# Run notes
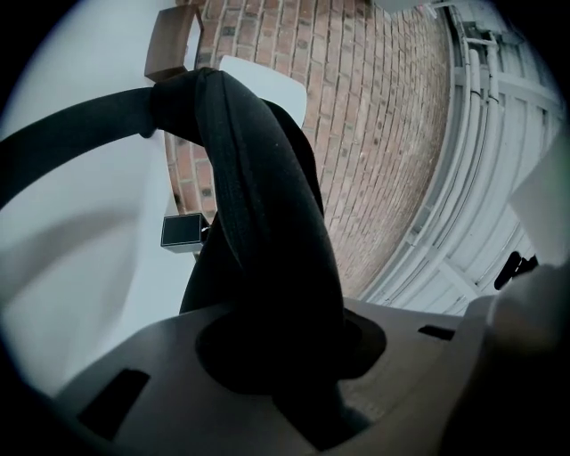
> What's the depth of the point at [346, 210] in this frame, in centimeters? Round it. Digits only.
69
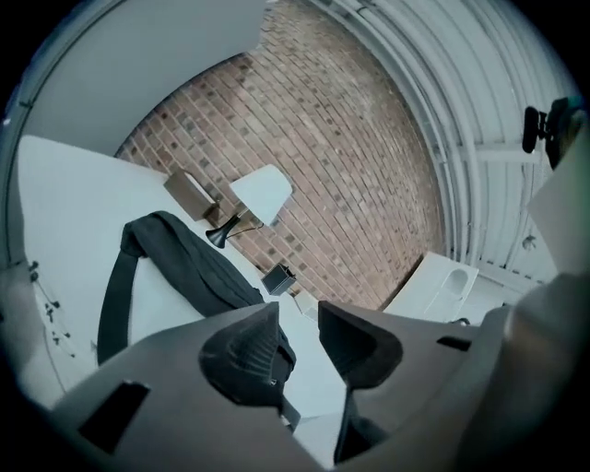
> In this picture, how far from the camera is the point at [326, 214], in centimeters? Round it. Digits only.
77
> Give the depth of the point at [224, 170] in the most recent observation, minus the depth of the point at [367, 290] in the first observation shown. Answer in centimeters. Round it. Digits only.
-115
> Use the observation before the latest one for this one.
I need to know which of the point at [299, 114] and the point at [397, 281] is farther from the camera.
point at [397, 281]
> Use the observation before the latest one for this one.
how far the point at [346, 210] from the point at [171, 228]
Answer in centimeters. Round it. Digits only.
75
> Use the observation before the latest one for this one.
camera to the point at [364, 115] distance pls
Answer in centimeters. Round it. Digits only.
42
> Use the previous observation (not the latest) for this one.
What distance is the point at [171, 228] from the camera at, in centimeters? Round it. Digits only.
30
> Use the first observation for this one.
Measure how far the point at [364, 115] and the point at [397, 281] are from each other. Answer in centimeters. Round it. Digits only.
172
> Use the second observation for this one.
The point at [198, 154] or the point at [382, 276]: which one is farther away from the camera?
point at [382, 276]
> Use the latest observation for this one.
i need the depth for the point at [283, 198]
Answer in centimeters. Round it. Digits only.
52
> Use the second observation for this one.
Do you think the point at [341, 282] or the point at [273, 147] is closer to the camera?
point at [273, 147]
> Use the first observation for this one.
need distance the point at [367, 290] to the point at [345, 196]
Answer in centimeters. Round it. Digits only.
181
